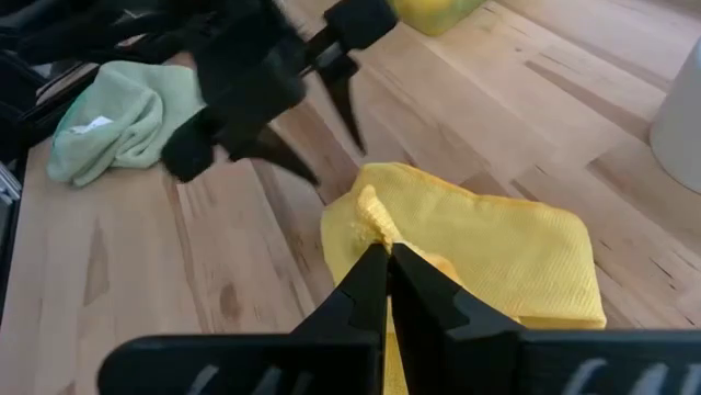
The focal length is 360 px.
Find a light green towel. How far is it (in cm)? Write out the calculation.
Location: (123, 119)
Endpoints: (72, 182), (169, 66)
Span in pixels = √((169 − 72)² + (182 − 66)²) = 151 px
Real span ≈ 19.3 cm
Depth = focal length × real span ÷ span in pixels = 360 × 19.3 ÷ 151 = 46.0 cm
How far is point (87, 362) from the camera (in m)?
0.310
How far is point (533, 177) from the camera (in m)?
0.265
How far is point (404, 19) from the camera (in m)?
0.396
